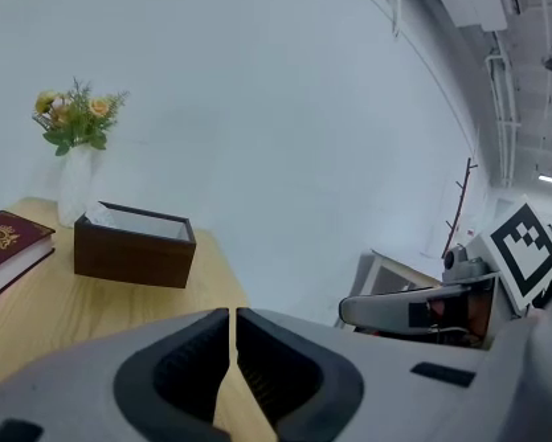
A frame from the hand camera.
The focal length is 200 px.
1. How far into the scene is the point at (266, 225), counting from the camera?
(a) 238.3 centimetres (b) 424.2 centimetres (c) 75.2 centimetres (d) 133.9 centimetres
(c) 75.2 centimetres
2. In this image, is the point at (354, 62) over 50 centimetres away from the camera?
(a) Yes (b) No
(a) Yes
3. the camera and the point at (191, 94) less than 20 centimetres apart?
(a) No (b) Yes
(a) No
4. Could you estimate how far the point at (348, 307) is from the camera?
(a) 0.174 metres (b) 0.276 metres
(a) 0.174 metres
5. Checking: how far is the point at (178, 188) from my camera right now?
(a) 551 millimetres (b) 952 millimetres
(a) 551 millimetres
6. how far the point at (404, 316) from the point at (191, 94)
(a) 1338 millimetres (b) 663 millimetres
(b) 663 millimetres
